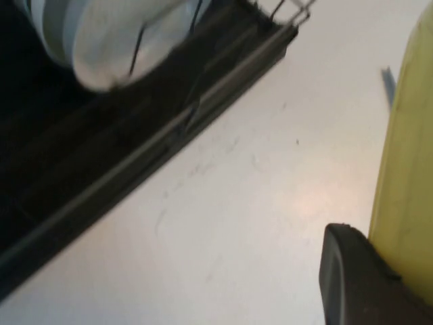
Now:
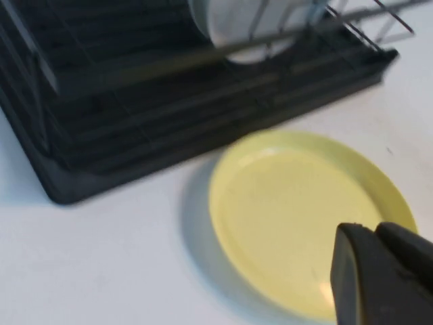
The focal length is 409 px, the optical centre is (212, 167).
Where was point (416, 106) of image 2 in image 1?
[321, 80]
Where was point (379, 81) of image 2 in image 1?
[284, 54]
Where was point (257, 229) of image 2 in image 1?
[179, 285]
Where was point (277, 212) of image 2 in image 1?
[197, 258]
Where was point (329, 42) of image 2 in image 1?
[228, 14]
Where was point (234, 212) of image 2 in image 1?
[154, 272]
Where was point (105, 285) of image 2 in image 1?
out of view
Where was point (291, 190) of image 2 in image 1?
[208, 227]
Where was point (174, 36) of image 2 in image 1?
[42, 46]
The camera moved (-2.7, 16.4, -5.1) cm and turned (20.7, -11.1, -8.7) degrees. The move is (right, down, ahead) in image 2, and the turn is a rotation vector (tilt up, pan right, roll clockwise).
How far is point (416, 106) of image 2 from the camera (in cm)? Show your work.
In image 1: (321, 80)
Lens distortion: small
With the camera's turn undone = (321, 80) rotated by (-20.7, 11.1, 8.7) degrees = (413, 254)
Shift in y = 254 - 106 = 148 px
Pixels from centre = 254 - 167 = 87 px
Depth = (focal length * move down - pixels from centre * move ahead) / shift = (409 * 16.4 - 87 * (-5.1)) / 148 = (6707.6 - (-443.7)) / 148 = 7151.3 / 148 = 48.3 cm
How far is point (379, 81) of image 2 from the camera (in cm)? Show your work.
In image 1: (284, 54)
Lens distortion: small
With the camera's turn undone = (284, 54) rotated by (-20.7, 11.1, 8.7) degrees = (373, 221)
Shift in y = 221 - 81 = 140 px
Pixels from centre = 221 - 167 = 54 px
Depth = (focal length * move down - pixels from centre * move ahead) / shift = (409 * 16.4 - 54 * (-5.1)) / 140 = (6707.6 - (-275.4)) / 140 = 6983 / 140 = 49.9 cm
